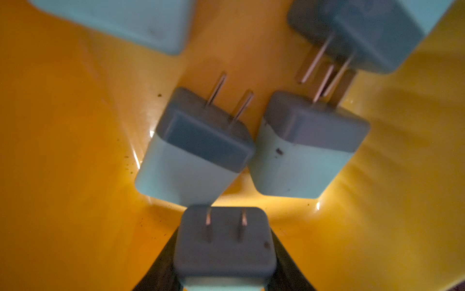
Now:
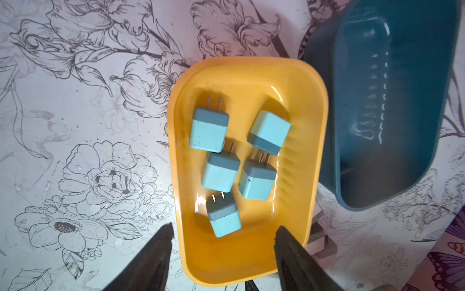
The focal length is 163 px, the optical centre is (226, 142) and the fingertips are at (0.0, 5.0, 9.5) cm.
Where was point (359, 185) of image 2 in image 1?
out of view
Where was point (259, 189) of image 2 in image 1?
[304, 177]
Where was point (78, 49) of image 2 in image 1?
out of view
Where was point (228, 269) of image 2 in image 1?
out of view
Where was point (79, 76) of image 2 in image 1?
out of view
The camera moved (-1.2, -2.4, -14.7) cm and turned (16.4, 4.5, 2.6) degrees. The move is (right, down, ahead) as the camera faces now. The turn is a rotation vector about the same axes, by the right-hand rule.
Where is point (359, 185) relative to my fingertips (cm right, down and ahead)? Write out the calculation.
Match in image 1: out of view, so can't triangulate
Depth by eye ≈ 25.7 cm
Right of the camera ≈ 21.0 cm
Down from the camera ≈ 6.4 cm
Offset = (right, down, depth) - fingertips = (21.0, 6.4, 25.7) - (0.0, 5.0, 9.5) = (21.0, 1.4, 16.2) cm
Would closing now pinch that exact spot? no
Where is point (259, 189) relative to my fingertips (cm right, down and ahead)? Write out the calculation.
Match in image 1: (304, 177)
Lens distortion: small
With the camera's turn undone = (304, 177) rotated by (-16.4, -4.5, -2.6) degrees = (299, 224)
Disparity in x = 299 - 259 = 40 px
Pixels from centre = 299 - 226 = 73 px
Depth = (focal length × move right - pixels from centre × move ahead) / disparity = (163 × (-1.2) - 73 × (-14.7)) / 40 = (-195.6 - (-1073.1)) / 40 = 877.5 / 40 = 21.9 cm
Right of the camera ≈ 4.5 cm
Down from the camera ≈ 5.9 cm
Offset = (right, down, depth) - fingertips = (4.5, 5.9, 21.9) - (0.0, 5.0, 9.5) = (4.5, 0.9, 12.4) cm
Would closing now pinch that exact spot? no
